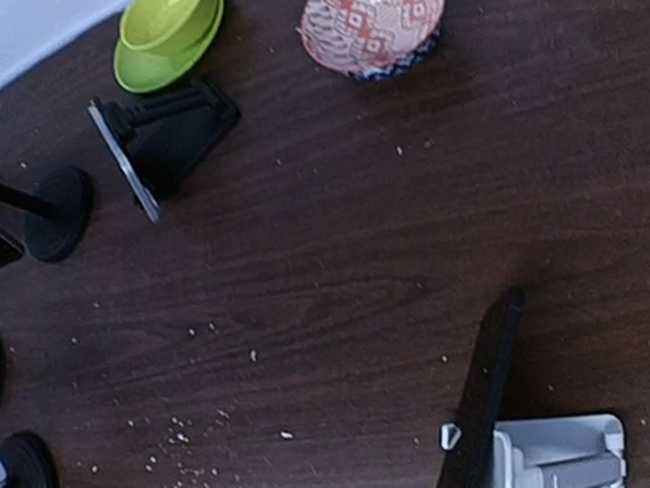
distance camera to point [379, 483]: 36 centimeters
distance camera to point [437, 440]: 35 centimeters
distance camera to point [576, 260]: 34 centimeters
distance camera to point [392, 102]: 43 centimeters
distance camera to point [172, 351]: 46 centimeters
